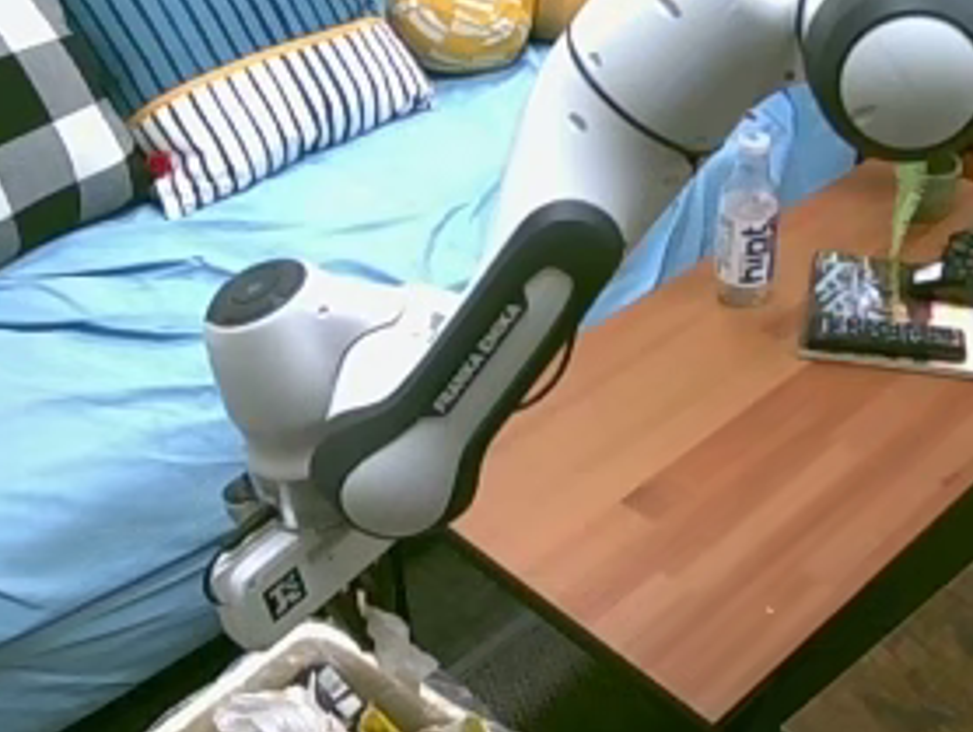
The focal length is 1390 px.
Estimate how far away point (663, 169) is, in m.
0.781
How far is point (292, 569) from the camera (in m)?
0.963
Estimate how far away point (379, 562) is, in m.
1.040
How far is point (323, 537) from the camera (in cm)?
97.8
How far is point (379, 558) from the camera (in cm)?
103.8
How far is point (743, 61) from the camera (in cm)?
75.0
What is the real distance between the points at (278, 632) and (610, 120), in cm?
45.2
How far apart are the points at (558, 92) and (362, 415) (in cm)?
22.1
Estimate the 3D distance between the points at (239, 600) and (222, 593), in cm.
1.3
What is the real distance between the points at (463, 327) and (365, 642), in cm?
38.2
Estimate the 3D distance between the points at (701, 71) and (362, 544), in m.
0.460
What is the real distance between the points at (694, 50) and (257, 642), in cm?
51.4
